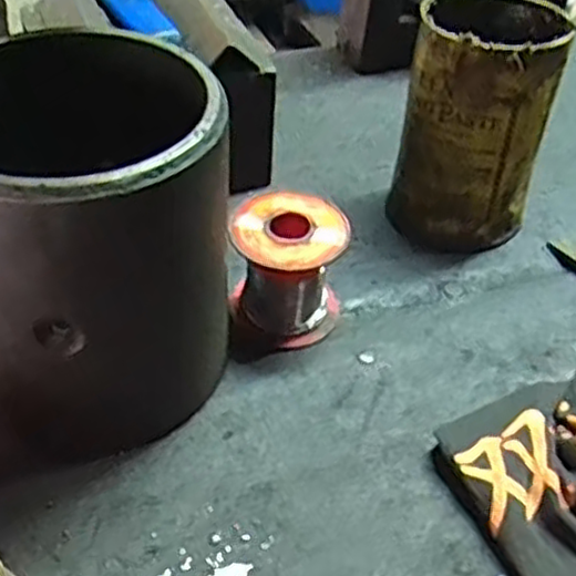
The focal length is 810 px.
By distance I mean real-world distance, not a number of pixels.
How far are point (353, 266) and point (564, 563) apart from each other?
186mm

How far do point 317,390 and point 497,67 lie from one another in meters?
0.169

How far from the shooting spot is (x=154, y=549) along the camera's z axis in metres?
0.305

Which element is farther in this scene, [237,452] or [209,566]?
[237,452]

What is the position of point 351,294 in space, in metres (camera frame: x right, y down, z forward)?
(0.032, 0.003, 0.415)

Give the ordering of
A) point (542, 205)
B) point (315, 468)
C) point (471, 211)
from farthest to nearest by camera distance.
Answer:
point (542, 205), point (471, 211), point (315, 468)

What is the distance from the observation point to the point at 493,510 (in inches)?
12.11

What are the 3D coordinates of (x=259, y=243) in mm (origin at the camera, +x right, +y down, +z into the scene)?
(-13, -20, 358)

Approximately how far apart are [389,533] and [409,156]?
0.206 m

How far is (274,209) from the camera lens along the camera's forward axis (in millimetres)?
373

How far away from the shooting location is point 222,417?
35.0 centimetres

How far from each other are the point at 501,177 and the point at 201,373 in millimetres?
188

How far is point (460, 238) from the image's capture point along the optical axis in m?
0.440

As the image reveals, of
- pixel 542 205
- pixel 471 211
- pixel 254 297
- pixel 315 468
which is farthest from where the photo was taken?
pixel 542 205

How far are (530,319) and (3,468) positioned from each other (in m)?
0.259

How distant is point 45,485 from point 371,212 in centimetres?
24.4

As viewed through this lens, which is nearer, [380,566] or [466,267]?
[380,566]

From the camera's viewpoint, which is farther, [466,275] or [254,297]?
[466,275]

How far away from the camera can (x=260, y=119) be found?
464 millimetres

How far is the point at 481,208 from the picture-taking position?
0.429 m

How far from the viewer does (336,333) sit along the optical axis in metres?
0.394

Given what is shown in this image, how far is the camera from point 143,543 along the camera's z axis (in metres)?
0.307

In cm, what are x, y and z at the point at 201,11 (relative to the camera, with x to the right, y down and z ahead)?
(-4.8, -15.0, 45.0)
